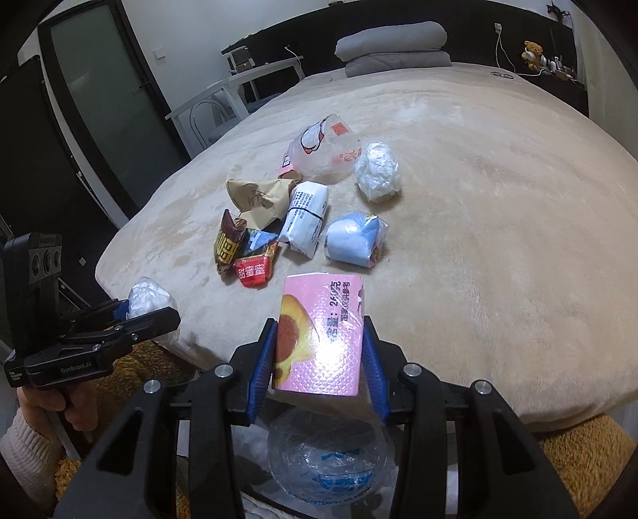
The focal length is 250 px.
Q1. Along the viewing direction, how far away is pixel (x=422, y=338)?
A1. ~161 millimeters

Q2. Along the viewing direction, how far away is pixel (x=440, y=100)?
A2. ~415 millimeters

Q3. Along the viewing direction, how far away is pixel (x=311, y=74)?
A3. ~1544 millimeters

Q4. Along the viewing direction, how far away is pixel (x=487, y=306)?
A4. ~153 millimeters

Q5. Along the viewing direction, how far away is pixel (x=170, y=333)?
A5. ~160 millimeters

Q6. Along the viewing direction, how far away is pixel (x=185, y=403)?
A6. ~65 millimeters

Q7. How far apart are pixel (x=487, y=306) and pixel (x=420, y=209) in real space, point to point?
A7. ~116 millimeters

